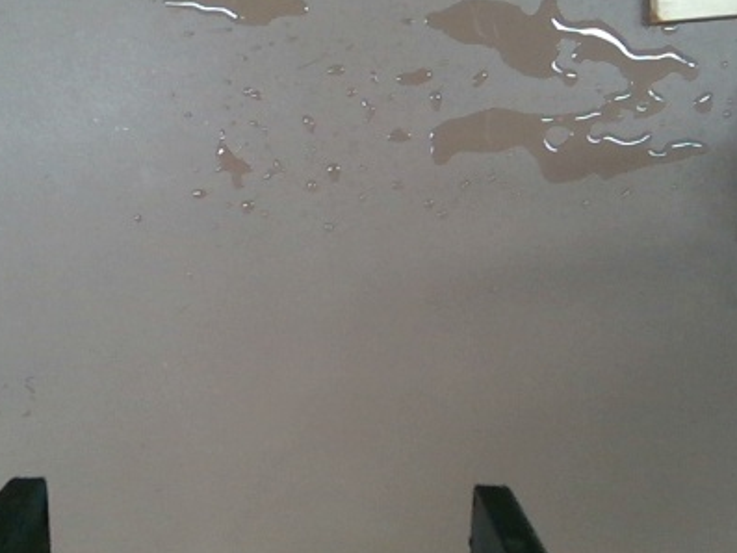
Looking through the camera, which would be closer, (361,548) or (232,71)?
(232,71)

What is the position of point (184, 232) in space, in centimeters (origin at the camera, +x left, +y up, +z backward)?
(15.9, 3.8, -61.1)

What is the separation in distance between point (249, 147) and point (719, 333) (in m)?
0.438

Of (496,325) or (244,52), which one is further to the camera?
(496,325)

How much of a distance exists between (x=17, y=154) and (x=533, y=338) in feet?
1.557

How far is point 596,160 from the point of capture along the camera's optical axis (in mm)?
616

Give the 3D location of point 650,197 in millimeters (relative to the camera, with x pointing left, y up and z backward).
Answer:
(-236, 67, -625)

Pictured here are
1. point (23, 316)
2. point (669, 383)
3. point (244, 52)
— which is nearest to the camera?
point (244, 52)

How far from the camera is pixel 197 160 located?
23.53 inches

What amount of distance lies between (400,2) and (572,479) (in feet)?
1.470

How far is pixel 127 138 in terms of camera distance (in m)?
0.590

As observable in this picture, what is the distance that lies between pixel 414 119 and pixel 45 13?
318 mm

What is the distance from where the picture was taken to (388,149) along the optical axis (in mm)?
604

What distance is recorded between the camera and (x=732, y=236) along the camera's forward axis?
2.086 ft

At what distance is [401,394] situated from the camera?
0.653 metres

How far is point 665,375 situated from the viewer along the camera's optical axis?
661mm

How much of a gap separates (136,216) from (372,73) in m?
0.234

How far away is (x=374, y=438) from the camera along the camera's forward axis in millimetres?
661

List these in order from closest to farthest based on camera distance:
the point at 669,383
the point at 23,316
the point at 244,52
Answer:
the point at 244,52
the point at 23,316
the point at 669,383

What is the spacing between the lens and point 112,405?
642mm

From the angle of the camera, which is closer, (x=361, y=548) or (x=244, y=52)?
(x=244, y=52)

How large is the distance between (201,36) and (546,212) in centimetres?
32.4

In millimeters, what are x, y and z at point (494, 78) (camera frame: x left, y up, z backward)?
(-103, 163, -596)
